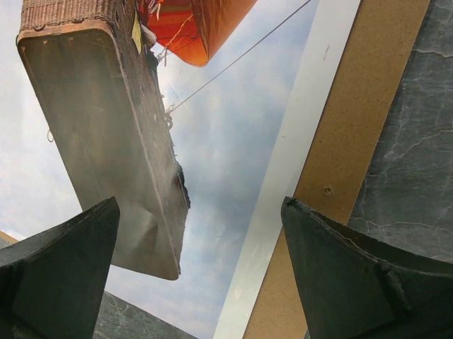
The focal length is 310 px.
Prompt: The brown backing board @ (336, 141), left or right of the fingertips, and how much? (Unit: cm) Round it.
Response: 6 cm to the right

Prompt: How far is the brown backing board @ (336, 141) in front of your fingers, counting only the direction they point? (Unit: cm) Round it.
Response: 2 cm

